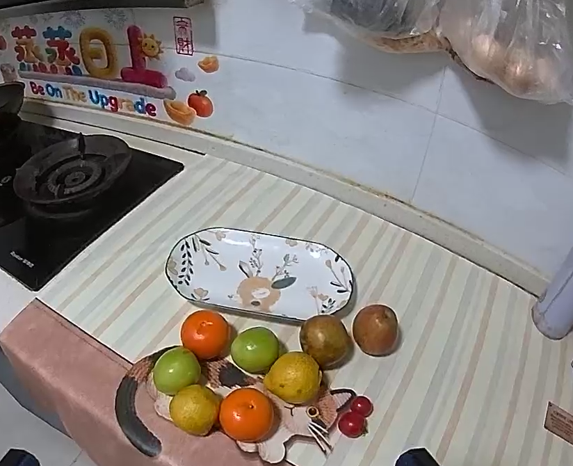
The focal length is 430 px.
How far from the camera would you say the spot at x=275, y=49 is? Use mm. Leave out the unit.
688
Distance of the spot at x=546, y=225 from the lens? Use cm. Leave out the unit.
61.7
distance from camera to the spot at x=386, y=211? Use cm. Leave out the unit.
76.5
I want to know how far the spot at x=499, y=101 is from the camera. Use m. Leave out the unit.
0.555
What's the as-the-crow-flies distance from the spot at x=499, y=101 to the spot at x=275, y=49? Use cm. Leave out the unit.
36.6
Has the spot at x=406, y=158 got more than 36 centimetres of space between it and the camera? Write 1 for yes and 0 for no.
1
